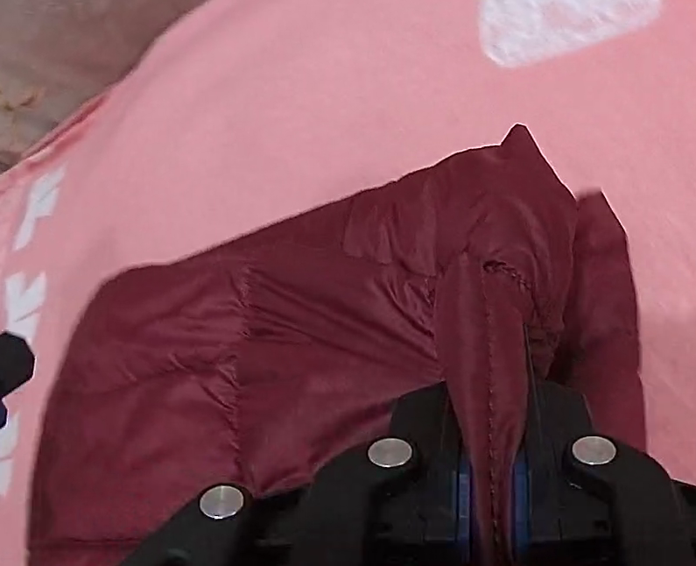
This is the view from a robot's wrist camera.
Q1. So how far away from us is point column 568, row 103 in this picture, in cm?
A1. 23.2 centimeters.

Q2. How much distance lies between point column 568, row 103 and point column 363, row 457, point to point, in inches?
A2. 8.4 inches.

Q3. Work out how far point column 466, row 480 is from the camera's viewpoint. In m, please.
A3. 0.078 meters.

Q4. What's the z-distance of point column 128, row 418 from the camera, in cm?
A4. 27.0 centimeters.

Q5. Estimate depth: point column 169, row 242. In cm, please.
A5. 37.8 centimeters.

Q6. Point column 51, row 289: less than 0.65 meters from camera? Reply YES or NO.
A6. YES.

